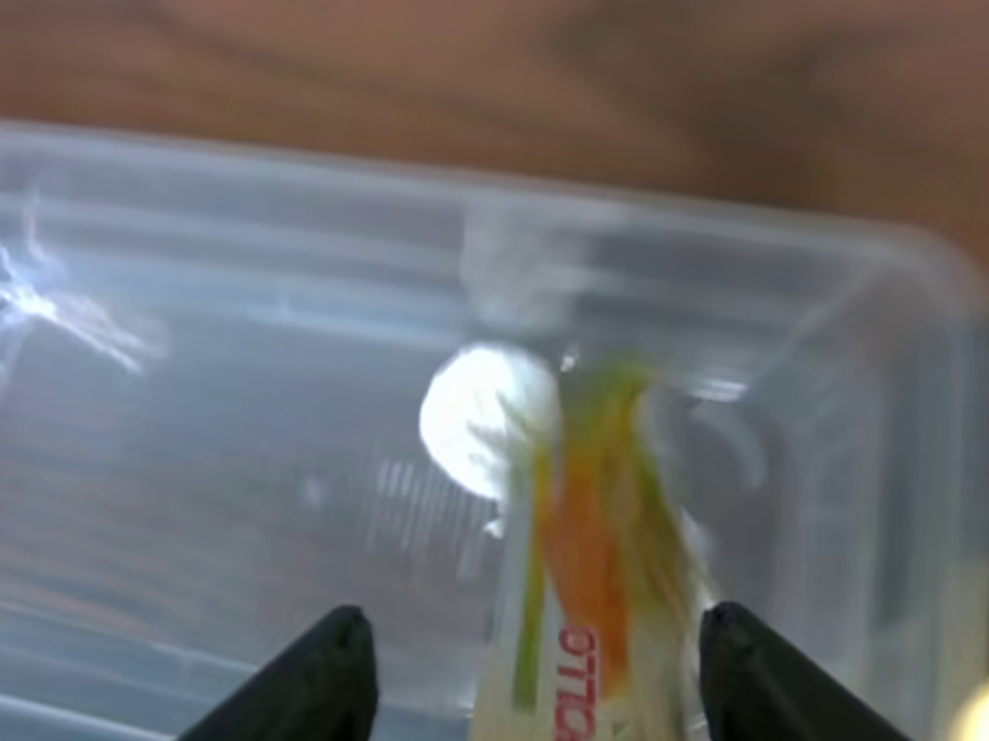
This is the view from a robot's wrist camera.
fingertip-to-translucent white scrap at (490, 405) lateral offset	1.2 centimetres to the left
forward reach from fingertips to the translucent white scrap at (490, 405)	11.6 centimetres
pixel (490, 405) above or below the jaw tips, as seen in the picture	above
